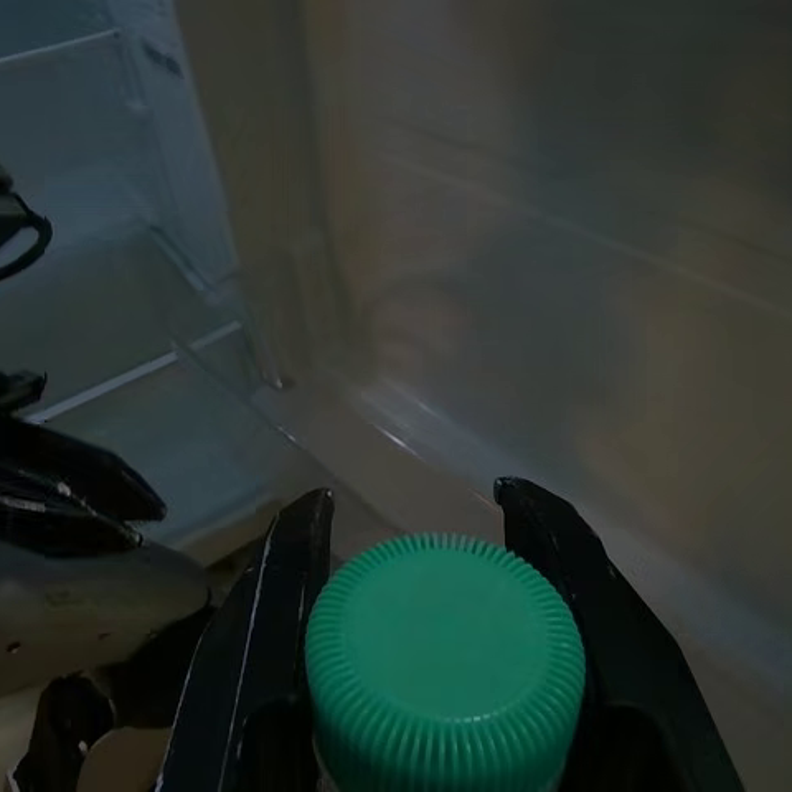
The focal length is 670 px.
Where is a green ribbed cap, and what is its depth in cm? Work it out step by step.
Position in the image: (447, 659)
Endpoints: (307, 663), (583, 663)
Apparent size = 583 - 307 = 276 px
Actual size ≈ 2.8 cm
Depth = focal length · actual size / apparent size = 670 · 2.8 / 276 = 6.8 cm
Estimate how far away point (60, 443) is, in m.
0.247
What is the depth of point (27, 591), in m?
0.271
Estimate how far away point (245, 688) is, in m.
0.067
